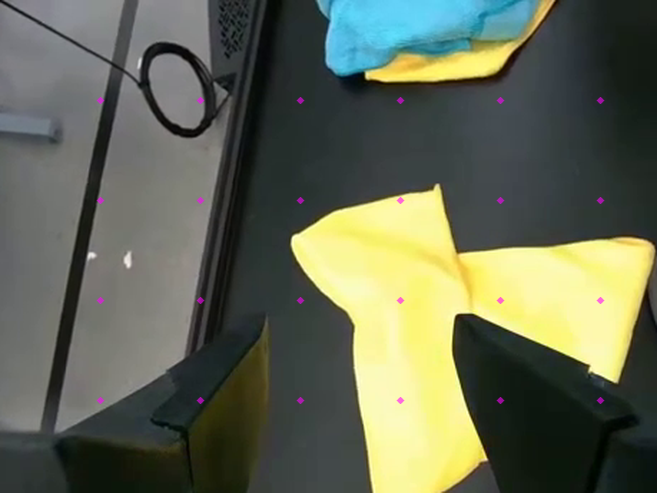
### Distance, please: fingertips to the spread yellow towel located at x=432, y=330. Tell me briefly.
roughly 257 millimeters

